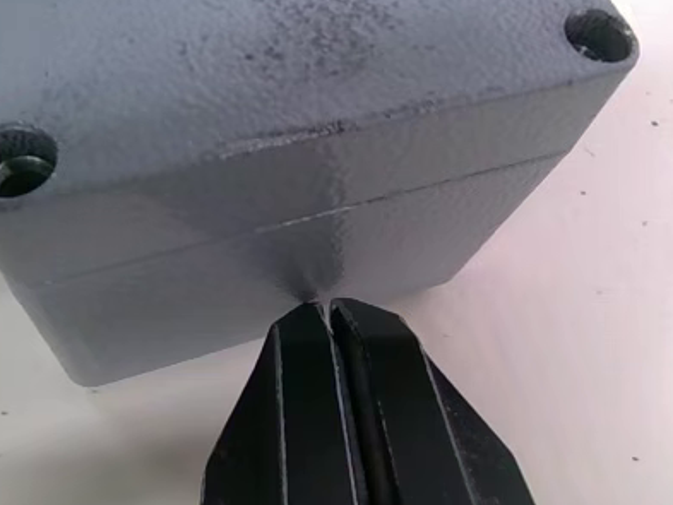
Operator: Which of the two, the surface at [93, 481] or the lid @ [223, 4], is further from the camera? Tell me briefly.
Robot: Looks like the surface at [93, 481].
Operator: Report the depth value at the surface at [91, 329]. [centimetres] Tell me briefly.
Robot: 8.2 centimetres, roughly.
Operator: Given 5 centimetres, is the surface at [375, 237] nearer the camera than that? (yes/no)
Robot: No
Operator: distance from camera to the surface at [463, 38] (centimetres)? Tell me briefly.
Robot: 6.9 centimetres.
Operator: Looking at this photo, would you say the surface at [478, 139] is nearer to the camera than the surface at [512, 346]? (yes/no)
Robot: Yes
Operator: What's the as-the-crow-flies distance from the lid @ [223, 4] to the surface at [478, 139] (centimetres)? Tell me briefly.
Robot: Somewhere around 3.0 centimetres.
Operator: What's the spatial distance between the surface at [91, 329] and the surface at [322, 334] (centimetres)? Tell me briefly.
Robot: About 2.9 centimetres, straight-line.
